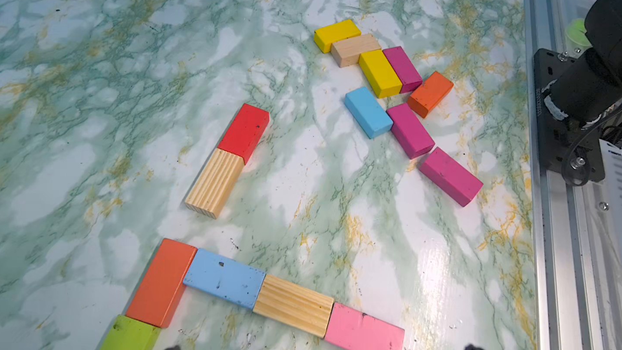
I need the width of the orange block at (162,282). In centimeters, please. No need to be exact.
Looks like 3 cm.
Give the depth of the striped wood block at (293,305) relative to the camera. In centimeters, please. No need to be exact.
Around 23 cm.
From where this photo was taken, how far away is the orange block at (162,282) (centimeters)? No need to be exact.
I'd estimate 23 cm.
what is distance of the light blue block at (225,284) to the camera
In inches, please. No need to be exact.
9 in.
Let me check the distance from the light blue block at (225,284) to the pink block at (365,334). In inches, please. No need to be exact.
Somewhere around 5 in.
